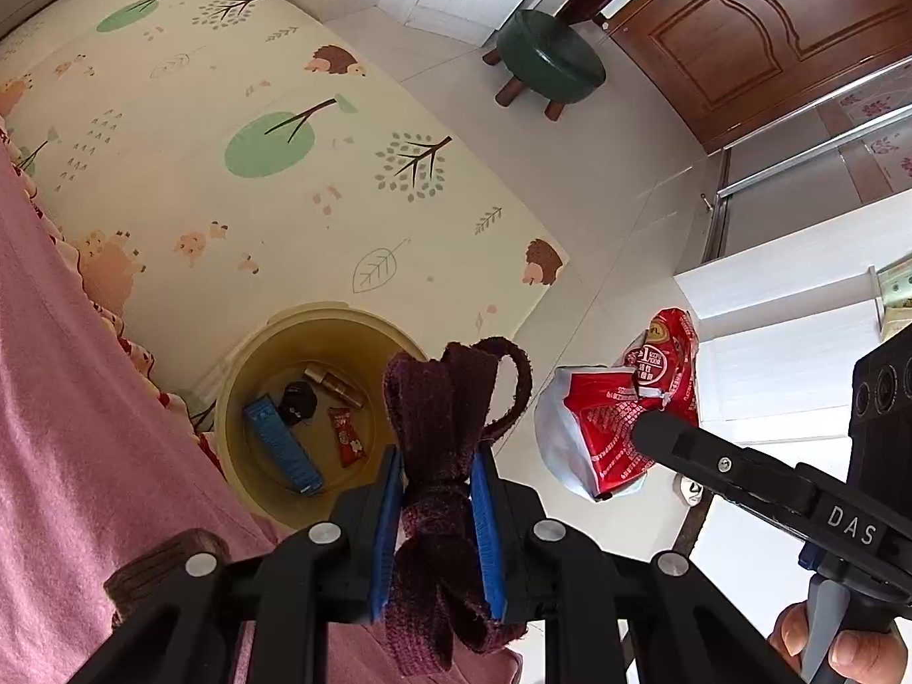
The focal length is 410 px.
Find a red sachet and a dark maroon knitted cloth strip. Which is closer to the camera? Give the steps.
Red sachet: pixel (347, 437), depth ≈ 70.4 cm
Dark maroon knitted cloth strip: pixel (435, 437), depth ≈ 10.9 cm
Compare the depths: 10.9 < 70.4
Closer: dark maroon knitted cloth strip
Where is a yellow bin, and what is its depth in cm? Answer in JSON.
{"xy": [236, 390], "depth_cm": 45.0}
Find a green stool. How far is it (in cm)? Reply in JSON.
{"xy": [551, 58], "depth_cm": 85.0}
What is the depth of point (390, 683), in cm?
20.6
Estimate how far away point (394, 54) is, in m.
0.93
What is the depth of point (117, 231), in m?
0.58
